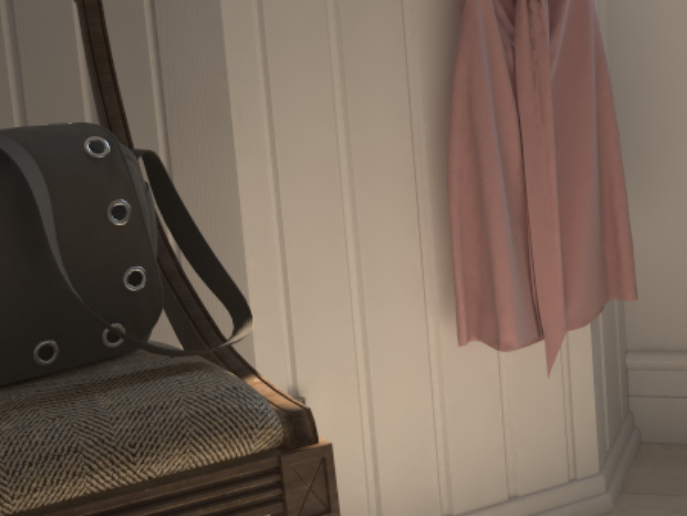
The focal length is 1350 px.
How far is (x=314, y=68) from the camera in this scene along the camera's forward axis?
173 cm

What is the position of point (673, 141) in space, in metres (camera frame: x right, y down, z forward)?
(0.54, -0.19, 2.15)

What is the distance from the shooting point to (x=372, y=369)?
184cm

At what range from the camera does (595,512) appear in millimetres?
2005

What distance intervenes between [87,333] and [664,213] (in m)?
1.19

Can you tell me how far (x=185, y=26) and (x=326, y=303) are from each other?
15.9 inches

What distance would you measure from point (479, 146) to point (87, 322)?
0.67 m

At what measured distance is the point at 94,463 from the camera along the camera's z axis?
3.75 ft

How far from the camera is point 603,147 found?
1.92 metres

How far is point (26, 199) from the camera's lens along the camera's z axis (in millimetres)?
1224

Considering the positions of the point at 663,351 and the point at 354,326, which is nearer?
the point at 354,326

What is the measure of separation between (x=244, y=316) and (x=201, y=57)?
50 centimetres

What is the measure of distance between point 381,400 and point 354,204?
273 millimetres

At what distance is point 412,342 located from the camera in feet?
6.09

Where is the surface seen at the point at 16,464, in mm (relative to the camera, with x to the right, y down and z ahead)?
(-260, 163, 1124)

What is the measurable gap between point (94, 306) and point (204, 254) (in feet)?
0.40

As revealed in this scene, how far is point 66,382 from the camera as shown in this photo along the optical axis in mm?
1246

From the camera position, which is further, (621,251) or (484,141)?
(621,251)

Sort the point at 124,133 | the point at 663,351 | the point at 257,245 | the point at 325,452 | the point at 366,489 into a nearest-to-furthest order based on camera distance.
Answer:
the point at 325,452, the point at 124,133, the point at 257,245, the point at 366,489, the point at 663,351

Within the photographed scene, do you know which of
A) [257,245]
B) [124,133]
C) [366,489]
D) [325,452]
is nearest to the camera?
[325,452]

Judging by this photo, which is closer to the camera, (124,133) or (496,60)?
(124,133)

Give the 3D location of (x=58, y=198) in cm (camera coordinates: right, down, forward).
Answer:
(-25, -5, 124)

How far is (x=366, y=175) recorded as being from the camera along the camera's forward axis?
1785mm
